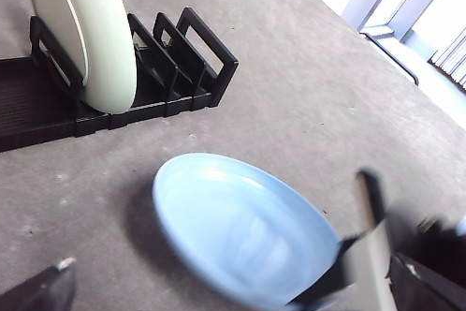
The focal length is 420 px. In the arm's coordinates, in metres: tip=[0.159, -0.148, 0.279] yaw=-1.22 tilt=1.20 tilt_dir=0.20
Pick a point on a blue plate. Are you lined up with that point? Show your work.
Blue plate: at (250, 236)
Going straight down, the gripper lands: below the image
Error right in the image ≈ 0.109 m
Error up in the image ≈ 0.213 m
Image right, in the arm's axes = (cos(yaw), sin(yaw)) = (cos(-1.22), sin(-1.22)) = (0.344, -0.939)
Image up, in the arm's axes = (-sin(yaw), cos(yaw)) = (0.939, 0.344)
Move = error right × image right + error up × image up = 0.109 × (0.344, -0.939) + 0.213 × (0.939, 0.344) = (0.238, -0.029) m
Goal = tip + move = (0.159, -0.148) + (0.238, -0.029) = (0.397, -0.177) m
Distance to move = √(0.238² + (-0.029)²) = 0.240 m
Lined up (within 0.02 m)? 0.240 ≥ 0.02, so no
